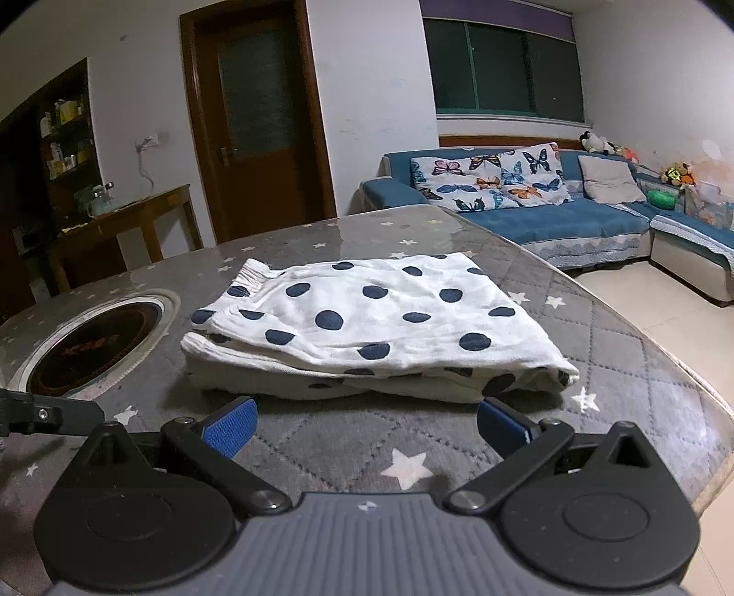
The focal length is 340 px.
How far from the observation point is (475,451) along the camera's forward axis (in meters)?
0.159

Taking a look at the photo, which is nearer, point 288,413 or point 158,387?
point 288,413

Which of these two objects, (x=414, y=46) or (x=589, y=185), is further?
(x=589, y=185)

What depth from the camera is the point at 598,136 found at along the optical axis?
6.898 feet

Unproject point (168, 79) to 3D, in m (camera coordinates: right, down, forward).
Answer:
(-1.317, -1.592, 1.559)

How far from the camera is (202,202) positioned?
6.678 feet

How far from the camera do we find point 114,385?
0.250m

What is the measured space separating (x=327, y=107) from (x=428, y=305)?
7.015ft

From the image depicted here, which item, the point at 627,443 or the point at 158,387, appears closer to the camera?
the point at 627,443

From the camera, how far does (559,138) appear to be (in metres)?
2.431

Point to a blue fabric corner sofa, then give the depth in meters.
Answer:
(573, 220), 1.623 meters

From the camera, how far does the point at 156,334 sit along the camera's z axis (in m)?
0.327

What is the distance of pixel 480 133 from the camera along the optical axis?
2430mm

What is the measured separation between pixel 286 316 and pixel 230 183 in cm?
236.2

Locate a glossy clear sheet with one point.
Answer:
[320, 449]

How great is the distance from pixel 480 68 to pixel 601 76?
1.298 meters

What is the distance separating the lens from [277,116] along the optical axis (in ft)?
6.727

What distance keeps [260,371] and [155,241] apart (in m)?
1.599

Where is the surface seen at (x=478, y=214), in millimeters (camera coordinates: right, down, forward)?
(613, -566, 1737)
